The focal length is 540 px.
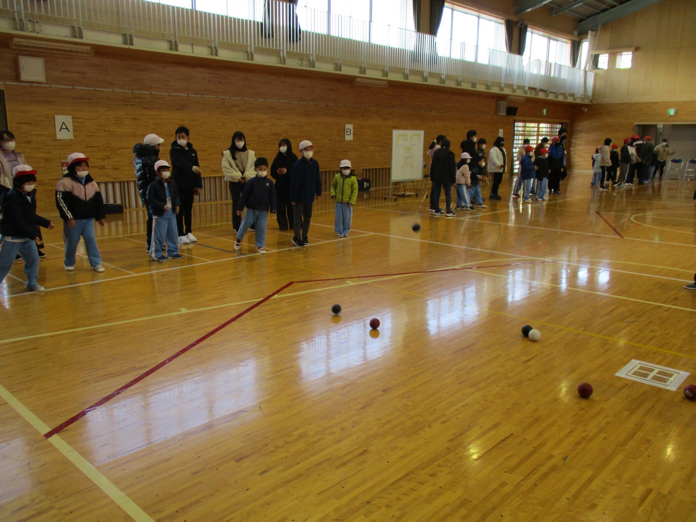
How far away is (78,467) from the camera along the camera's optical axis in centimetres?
317

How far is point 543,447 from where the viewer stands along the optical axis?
3387mm

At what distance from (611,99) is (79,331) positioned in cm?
3115

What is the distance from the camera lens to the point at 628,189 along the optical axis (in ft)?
67.0

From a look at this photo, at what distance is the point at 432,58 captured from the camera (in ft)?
68.4

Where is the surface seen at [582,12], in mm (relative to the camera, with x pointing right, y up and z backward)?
(12615, 13382, -29141)

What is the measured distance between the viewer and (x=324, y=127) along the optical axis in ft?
60.3

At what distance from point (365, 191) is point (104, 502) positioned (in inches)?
669

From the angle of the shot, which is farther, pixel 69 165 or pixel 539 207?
pixel 539 207

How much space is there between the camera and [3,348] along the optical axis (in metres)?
4.97

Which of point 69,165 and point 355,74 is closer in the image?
point 69,165

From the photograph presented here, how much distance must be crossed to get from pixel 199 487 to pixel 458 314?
3704mm

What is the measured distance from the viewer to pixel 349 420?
3729mm

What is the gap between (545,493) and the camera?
2.93 meters

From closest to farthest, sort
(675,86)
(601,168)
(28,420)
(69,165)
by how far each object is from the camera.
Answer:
(28,420) < (69,165) < (601,168) < (675,86)

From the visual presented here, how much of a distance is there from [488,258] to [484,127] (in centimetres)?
1806

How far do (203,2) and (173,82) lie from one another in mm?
2490

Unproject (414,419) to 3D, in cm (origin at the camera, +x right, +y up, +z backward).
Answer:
(46, -109, -374)

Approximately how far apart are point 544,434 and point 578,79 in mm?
30215

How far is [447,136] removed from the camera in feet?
76.2

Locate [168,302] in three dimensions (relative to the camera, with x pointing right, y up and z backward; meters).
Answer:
(-2.12, -0.50, -6.42)

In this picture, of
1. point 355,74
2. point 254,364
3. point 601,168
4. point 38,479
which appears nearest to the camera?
point 38,479

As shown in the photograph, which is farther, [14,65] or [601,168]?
[601,168]
